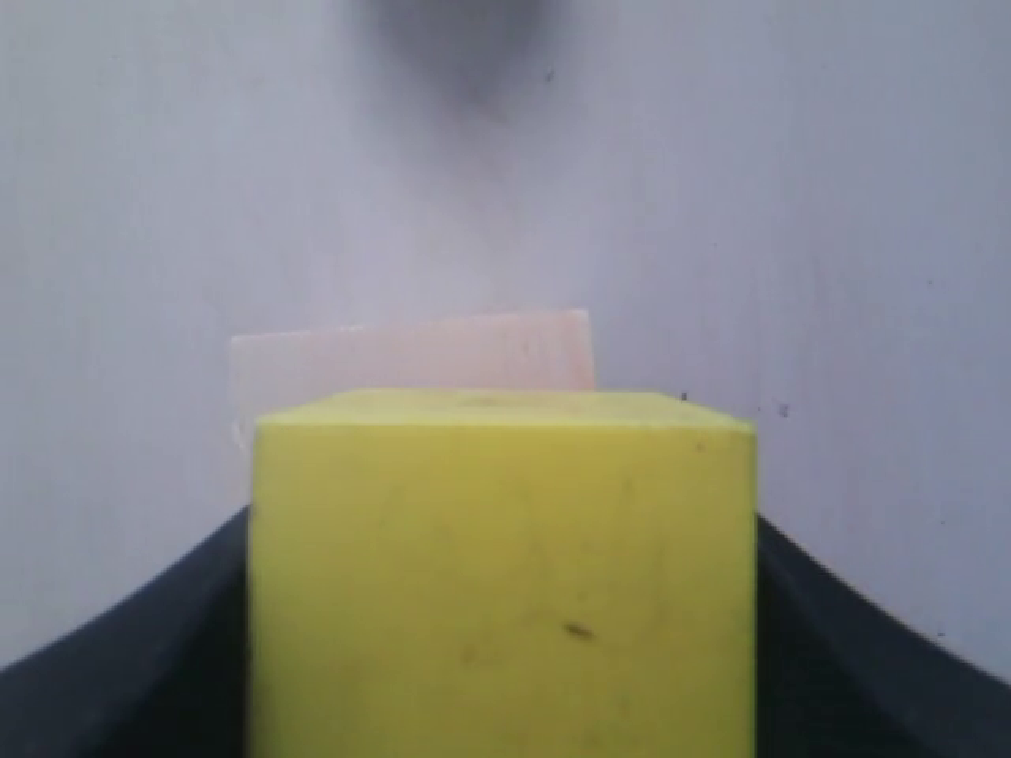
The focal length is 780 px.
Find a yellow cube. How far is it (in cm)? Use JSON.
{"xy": [496, 575], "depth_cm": 8.0}
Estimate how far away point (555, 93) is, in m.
0.250
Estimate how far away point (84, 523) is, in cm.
24.4
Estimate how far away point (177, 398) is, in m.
0.245
